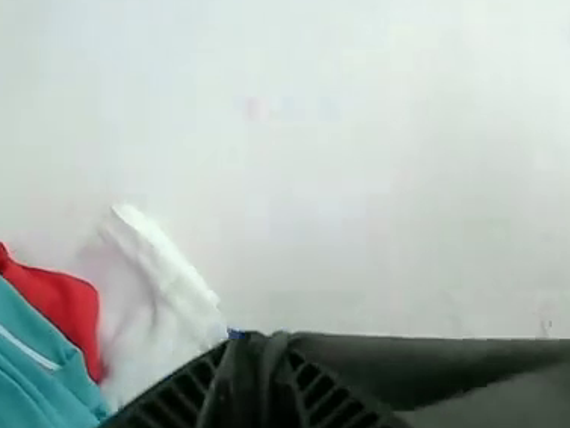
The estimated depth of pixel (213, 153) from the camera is 43.7 cm.
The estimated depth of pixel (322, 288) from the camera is 38.1 cm.
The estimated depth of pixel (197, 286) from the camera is 37.5 cm.
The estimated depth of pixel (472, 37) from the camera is 41.8 cm.
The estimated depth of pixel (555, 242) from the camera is 35.5 cm.
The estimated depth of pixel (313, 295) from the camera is 38.0 cm.
